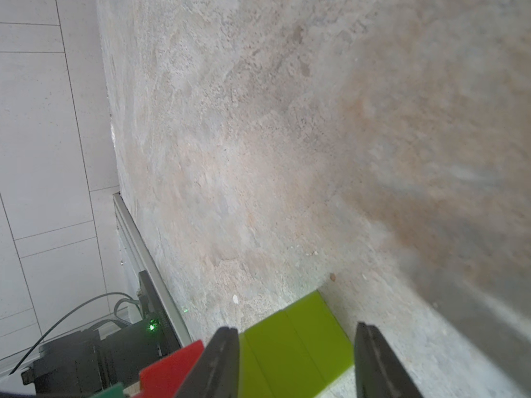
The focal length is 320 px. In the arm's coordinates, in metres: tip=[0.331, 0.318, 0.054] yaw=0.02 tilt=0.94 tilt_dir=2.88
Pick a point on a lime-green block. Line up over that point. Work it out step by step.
Lime-green block: pixel (329, 346)
Going straight down, the gripper lands at: (381, 287)
Error right in the image ≈ -0.016 m
Error up in the image ≈ -0.030 m
Image right, in the arm's axes = (cos(yaw), sin(yaw)) = (cos(0.02), sin(0.02)) = (1.000, 0.020)
Image up, in the arm's axes = (-sin(yaw), cos(yaw)) = (-0.020, 1.000)
Move = error right * image right + error up * image up = -0.016 * (1.000, 0.020) + (-0.030) * (-0.020, 1.000) = (-0.015, -0.030) m
New position = tip + move = (0.331, 0.318) + (-0.015, -0.030) = (0.316, 0.288) m
Distance to move = sqrt((-0.015)^2 + (-0.030)^2) = 0.034 m
Already lined up (within 0.02 m)? 0.034 >= 0.02, so no
